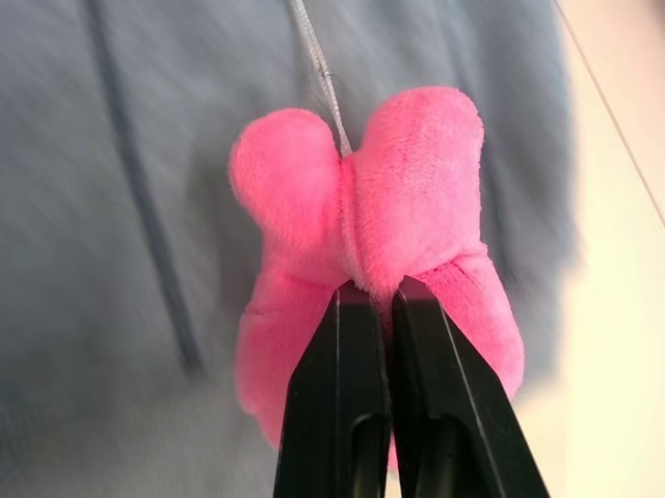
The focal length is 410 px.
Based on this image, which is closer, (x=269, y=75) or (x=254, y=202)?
(x=254, y=202)

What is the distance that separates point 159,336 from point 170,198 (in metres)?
0.041

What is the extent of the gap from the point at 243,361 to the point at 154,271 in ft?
0.130

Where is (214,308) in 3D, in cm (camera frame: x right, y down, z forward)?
(-3.4, 1.8, 12.5)

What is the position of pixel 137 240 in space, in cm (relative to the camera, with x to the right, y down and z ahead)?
(-5.5, -0.2, 11.9)

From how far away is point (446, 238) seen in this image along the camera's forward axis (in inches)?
3.76

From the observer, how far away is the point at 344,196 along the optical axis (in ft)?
0.302

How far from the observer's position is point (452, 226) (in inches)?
3.81

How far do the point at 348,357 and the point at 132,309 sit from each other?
77 millimetres

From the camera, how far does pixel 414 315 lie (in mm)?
73

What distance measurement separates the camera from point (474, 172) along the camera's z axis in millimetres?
105

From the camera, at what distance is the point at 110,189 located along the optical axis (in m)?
0.119

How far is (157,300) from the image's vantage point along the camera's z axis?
0.119m

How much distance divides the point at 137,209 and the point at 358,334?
3.29 inches

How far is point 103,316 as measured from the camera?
0.113m

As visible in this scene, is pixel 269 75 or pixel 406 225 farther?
pixel 269 75

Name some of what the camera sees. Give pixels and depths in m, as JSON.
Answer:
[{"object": "pink toy", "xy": [370, 239], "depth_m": 0.086}]
